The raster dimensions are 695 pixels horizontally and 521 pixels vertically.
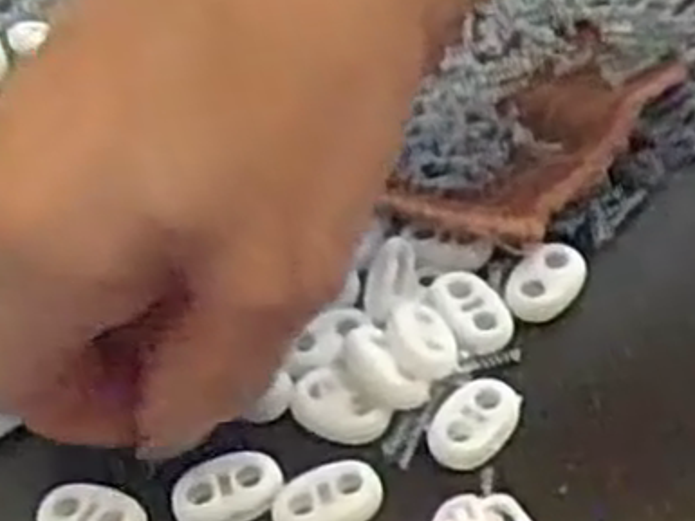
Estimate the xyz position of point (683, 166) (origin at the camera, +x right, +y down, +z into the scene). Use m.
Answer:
(0.084, -0.024, 0.323)

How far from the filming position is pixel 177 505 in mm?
271

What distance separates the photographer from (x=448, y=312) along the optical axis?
0.956ft

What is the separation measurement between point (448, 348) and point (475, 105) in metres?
0.086

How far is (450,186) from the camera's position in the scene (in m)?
0.321

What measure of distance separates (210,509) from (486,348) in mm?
69

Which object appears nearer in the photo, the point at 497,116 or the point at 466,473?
the point at 466,473

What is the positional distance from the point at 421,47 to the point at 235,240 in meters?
0.046

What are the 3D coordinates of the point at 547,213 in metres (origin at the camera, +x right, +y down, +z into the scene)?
(0.047, -0.011, 0.302)

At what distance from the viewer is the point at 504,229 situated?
300 mm

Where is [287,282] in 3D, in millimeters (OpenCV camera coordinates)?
(-10, 4, 234)

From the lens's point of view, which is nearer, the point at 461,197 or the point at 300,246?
the point at 300,246

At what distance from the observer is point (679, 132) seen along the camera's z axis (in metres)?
0.328

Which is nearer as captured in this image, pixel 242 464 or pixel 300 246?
pixel 300 246

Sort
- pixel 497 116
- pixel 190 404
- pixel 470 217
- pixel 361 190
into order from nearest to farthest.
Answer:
1. pixel 361 190
2. pixel 190 404
3. pixel 470 217
4. pixel 497 116

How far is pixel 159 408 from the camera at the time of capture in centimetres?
26.5

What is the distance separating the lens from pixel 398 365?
0.921 ft

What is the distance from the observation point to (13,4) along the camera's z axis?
39.5 centimetres

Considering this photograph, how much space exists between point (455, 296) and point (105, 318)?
8.8 cm

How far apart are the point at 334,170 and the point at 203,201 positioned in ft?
0.076

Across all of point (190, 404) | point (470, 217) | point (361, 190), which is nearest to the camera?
point (361, 190)

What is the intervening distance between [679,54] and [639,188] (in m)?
0.045

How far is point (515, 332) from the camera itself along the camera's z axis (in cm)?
29.1
